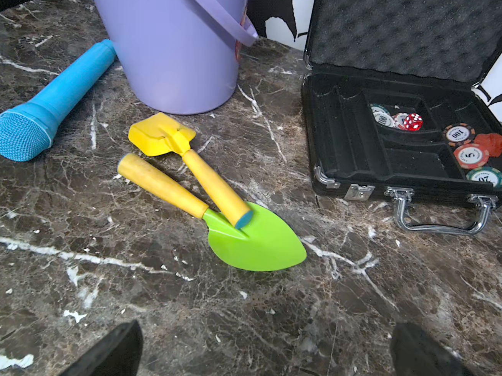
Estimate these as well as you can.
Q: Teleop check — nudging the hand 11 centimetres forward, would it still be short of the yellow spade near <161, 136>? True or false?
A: True.
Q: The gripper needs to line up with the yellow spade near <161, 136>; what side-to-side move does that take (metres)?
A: 0.122 left
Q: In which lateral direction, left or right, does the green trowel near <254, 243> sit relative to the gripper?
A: left
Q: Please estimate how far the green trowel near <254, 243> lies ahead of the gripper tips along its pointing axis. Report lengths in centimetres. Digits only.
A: 15.1
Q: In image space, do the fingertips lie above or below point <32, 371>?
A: Above.
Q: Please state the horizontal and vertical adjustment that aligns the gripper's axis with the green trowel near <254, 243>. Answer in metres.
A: 0.012 left, 0.081 down
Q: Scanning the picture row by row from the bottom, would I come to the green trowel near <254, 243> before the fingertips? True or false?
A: False.
